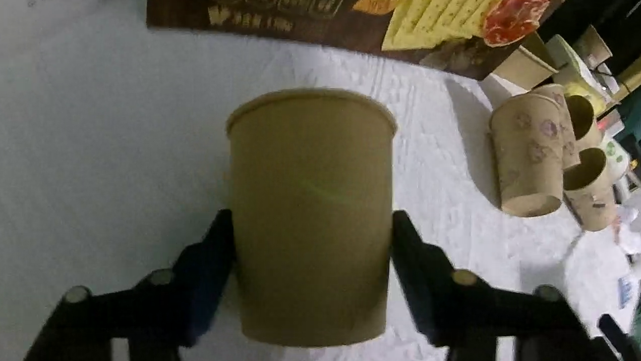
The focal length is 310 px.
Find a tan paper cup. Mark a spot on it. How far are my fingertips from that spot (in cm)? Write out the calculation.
Where the fingertips would meet: pixel (310, 217), depth ≈ 13.1 cm
Tan paper cup: pixel (309, 155), depth ≈ 9.1 cm
Ahead = object depth - fingertip depth = 9.1 - 13.1 = -4.0 cm
Right of the fingertips ≈ 0.0 cm
Down from the fingertips ≈ -2.9 cm
Total distance = √(ahead² + right² + down²) = √((-4.0)² + 0.0² + (-2.9)²) = 4.9 cm
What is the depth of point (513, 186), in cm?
19.6
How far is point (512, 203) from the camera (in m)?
0.200
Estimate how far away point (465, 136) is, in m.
0.242
